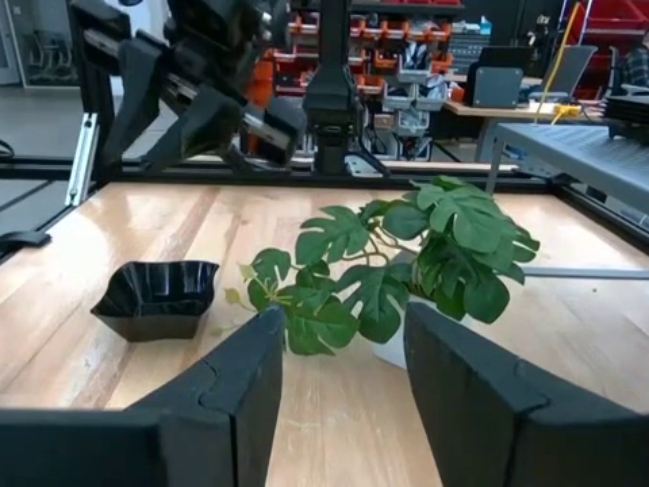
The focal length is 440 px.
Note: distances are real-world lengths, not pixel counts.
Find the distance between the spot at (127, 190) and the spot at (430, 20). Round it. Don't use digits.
One hundred eighty-eight centimetres.

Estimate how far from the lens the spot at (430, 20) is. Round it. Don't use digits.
Two hundred seven centimetres.

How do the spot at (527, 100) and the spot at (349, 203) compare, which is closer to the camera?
The spot at (349, 203).

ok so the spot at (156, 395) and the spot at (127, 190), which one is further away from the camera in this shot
The spot at (127, 190).

